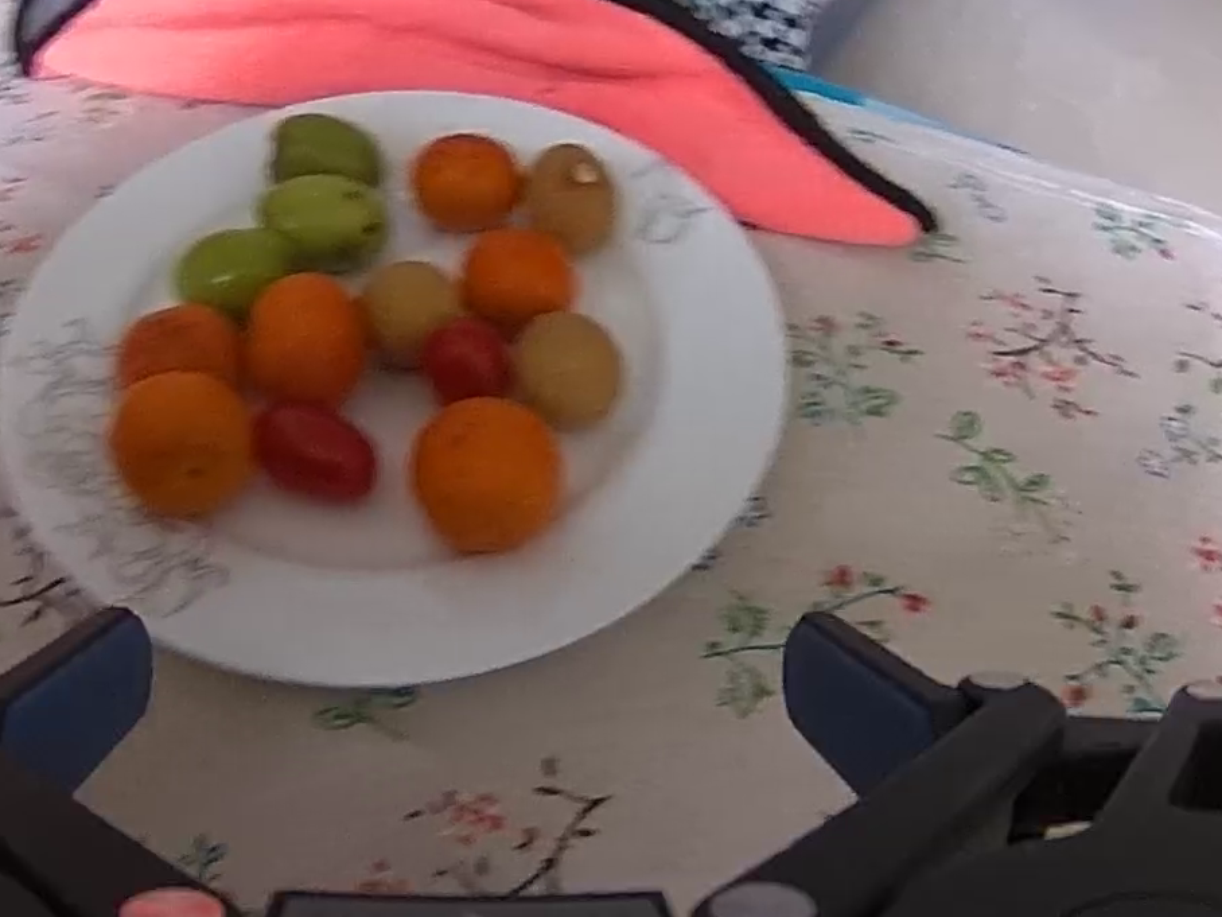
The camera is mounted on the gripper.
Would a 56 millimeters slot accommodate the orange located at <482, 459> widthwise?

yes

Can you measure the yellow-brown round fruit located at <564, 357> to the fruit plate located at <288, 587>?

81 millimeters

What's the camera depth reading for the yellow-brown round fruit located at <564, 357>?

230 millimeters

